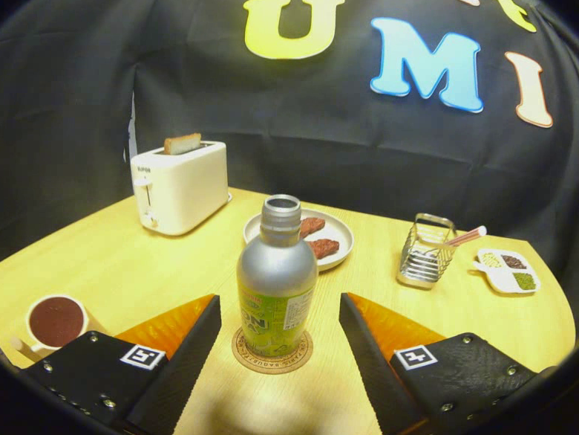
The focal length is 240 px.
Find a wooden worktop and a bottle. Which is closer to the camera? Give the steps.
Wooden worktop: pixel (121, 260), depth ≈ 35.9 cm
Bottle: pixel (277, 279), depth ≈ 14.6 cm
Comparison: 14.6 < 35.9
Answer: bottle
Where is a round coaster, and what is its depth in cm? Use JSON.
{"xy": [272, 361], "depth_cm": 20.7}
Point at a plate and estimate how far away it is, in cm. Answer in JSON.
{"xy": [338, 233], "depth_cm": 43.9}
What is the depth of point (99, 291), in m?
0.278
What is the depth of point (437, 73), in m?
0.436
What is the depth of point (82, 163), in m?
0.693
